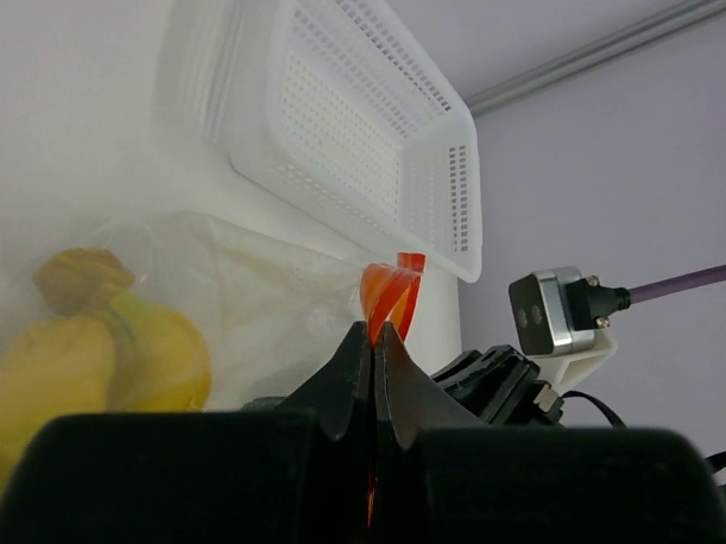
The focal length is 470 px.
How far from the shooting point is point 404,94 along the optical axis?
60.9 centimetres

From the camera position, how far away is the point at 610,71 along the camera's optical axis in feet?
2.316

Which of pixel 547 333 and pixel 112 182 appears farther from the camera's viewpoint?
pixel 112 182

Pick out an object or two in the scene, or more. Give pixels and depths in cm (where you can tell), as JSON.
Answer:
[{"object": "clear bag", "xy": [282, 286]}, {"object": "yellow fake food", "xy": [115, 358], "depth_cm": 31.4}]

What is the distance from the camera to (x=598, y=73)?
0.718 meters

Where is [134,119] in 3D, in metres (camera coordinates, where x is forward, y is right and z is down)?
(0.362, -0.178, -0.119)

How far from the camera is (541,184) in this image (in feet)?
2.412

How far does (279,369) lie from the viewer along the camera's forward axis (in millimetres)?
399

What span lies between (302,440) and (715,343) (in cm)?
66.7

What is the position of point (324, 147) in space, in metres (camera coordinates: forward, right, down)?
(0.537, -0.044, -0.143)

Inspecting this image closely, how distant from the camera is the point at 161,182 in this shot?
0.369 m

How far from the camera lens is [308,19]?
50.6 centimetres

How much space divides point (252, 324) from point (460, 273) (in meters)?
0.246

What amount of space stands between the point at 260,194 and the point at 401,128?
0.287m

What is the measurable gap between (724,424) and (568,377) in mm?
457

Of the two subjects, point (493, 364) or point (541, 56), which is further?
point (541, 56)

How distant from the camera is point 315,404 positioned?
83mm
